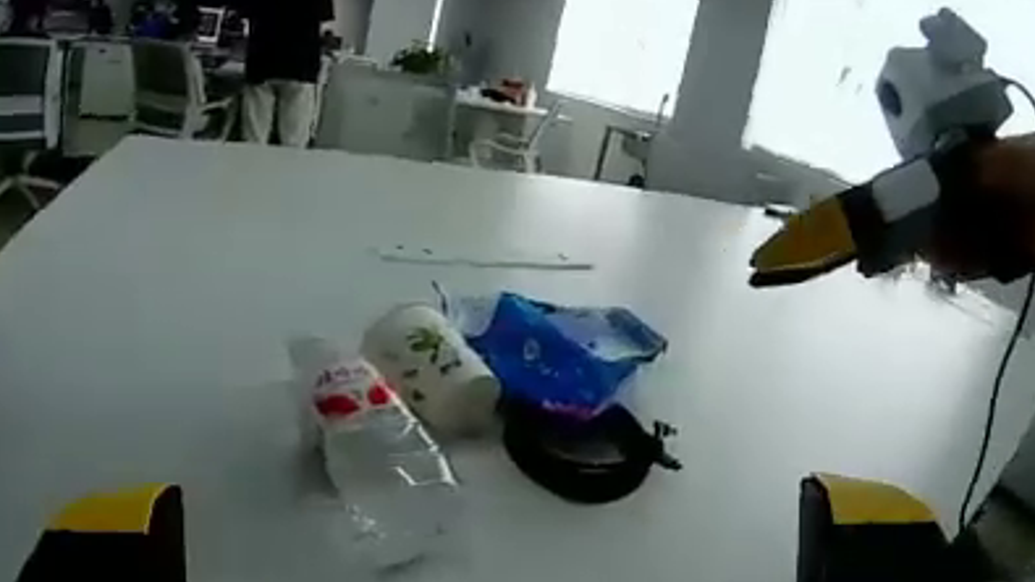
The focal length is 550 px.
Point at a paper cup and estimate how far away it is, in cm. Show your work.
Position in the image: (412, 344)
Endpoints: (385, 316), (486, 426)
Span in pixels = √((486 - 385)² + (426 - 316)²) = 149 px
Actual span ≈ 10.2 cm
Distance from the camera = focal length × actual span / span in pixels = 550 × 10.2 / 149 = 37.7 cm
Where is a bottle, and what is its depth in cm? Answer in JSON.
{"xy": [389, 473], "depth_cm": 26.0}
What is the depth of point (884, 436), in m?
0.430
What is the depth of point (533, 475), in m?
0.329
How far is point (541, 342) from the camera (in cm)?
42.6
